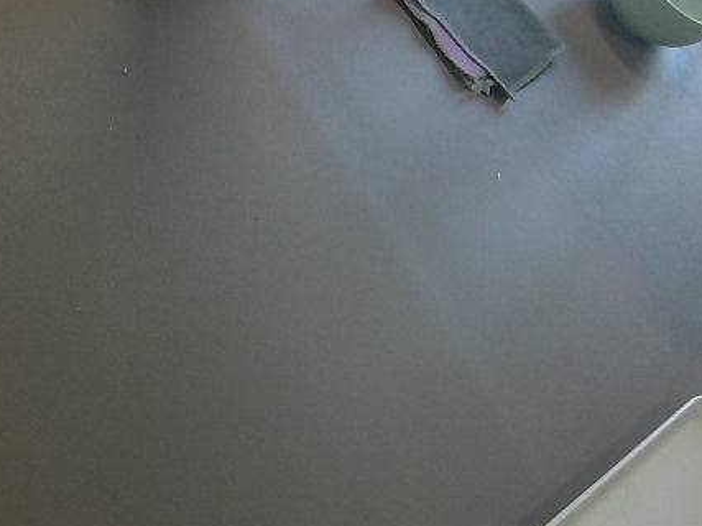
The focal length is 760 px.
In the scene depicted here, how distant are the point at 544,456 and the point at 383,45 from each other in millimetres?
311

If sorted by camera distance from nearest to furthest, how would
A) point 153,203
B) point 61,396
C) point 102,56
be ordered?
point 61,396, point 153,203, point 102,56

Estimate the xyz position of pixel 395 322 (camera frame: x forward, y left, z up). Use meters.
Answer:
(0.442, -0.025, -0.035)

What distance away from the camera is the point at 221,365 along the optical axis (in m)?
0.374

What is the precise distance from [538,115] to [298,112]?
222 mm

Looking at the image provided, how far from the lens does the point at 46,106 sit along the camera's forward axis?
1.322 feet

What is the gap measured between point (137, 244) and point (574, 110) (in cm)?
41.0

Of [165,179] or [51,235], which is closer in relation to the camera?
[51,235]

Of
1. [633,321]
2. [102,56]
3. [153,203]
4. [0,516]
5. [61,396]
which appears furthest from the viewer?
[633,321]

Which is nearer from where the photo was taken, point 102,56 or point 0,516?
point 0,516

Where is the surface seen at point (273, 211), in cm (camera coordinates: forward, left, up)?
(44.1, 4.5, 3.0)

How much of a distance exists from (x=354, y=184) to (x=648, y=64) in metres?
0.414

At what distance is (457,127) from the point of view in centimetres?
56.3

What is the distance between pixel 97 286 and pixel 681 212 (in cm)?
48.9

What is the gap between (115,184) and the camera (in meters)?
0.398

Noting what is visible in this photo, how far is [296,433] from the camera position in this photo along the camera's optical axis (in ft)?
1.232

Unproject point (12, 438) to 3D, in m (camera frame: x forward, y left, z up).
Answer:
(0.310, 0.141, -0.073)

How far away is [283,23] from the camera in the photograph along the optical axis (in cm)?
52.9

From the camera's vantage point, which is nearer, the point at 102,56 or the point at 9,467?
the point at 9,467

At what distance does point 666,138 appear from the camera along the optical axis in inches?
27.47

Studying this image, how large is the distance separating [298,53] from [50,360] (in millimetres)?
279

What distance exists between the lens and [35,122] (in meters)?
0.395

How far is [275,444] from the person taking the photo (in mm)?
367
